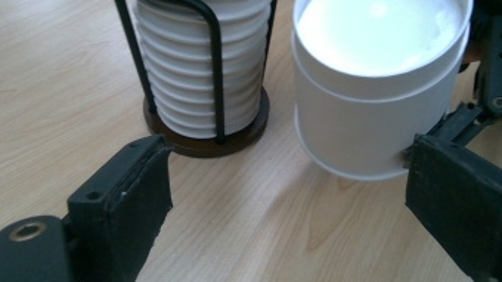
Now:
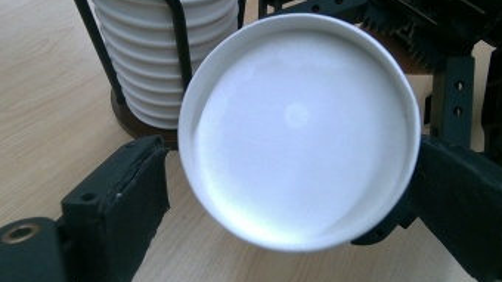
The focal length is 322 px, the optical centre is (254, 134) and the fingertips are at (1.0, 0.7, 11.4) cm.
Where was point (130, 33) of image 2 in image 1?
[168, 47]
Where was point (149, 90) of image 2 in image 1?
[181, 101]
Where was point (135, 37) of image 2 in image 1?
[172, 51]
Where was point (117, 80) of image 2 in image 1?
[150, 90]
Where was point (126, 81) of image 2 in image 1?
[159, 92]
